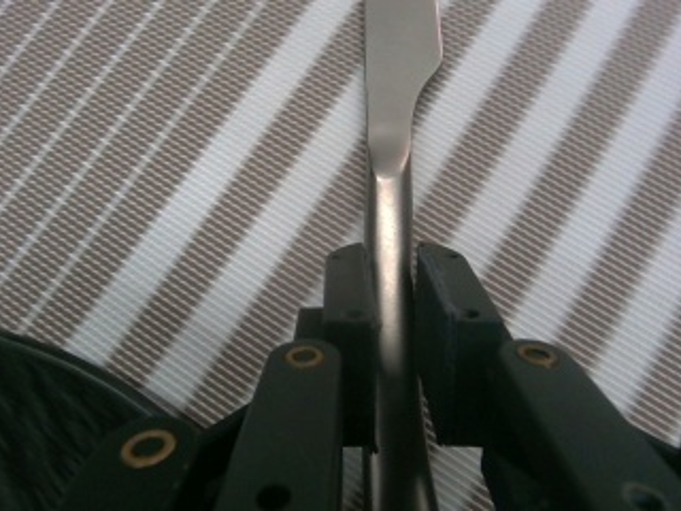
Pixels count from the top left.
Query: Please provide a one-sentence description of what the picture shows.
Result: A dark two-fingered gripper is positioned around the handle of a metal table knife lying on a brown and white striped woven surface.
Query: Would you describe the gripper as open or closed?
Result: The gripper is closed, or nearly so, around the handle between its fingers.
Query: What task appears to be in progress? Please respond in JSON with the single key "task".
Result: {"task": "grasping a metal table knife by its handle"}
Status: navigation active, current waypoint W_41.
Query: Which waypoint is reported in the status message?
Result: Waypoint W_41.
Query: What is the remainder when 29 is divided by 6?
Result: The remainder is 5.
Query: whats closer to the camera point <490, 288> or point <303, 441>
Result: point <303, 441>
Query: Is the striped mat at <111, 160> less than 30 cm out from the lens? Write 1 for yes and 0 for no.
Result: 1
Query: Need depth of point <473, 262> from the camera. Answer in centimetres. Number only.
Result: 11.5
